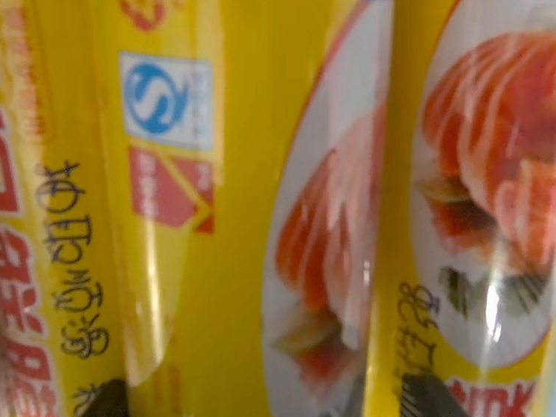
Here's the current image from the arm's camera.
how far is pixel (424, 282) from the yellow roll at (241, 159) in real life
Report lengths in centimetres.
5.4 centimeters.
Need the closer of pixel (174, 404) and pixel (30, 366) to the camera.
Pixel (174, 404).
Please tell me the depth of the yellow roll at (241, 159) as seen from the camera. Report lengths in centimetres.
5.7 centimeters.
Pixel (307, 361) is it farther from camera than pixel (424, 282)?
No.
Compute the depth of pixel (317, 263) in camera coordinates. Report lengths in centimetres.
6.5 centimeters.
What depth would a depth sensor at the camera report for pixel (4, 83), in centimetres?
7.3 centimeters.
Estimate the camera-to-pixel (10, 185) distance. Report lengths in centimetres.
8.0 centimeters.
